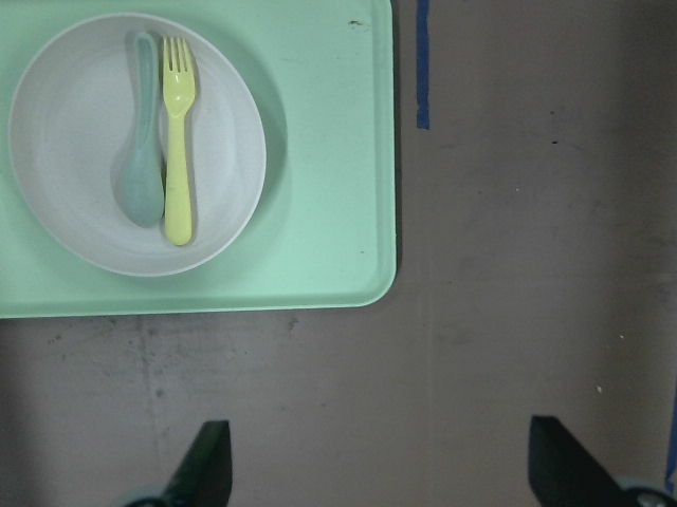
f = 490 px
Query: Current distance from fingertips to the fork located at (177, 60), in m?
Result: approximately 0.331 metres
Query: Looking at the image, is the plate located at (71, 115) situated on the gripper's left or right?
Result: left
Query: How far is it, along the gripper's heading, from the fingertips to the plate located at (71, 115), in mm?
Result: approximately 245 millimetres
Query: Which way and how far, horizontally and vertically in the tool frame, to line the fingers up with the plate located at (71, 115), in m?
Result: left 0.229 metres, up 0.145 metres
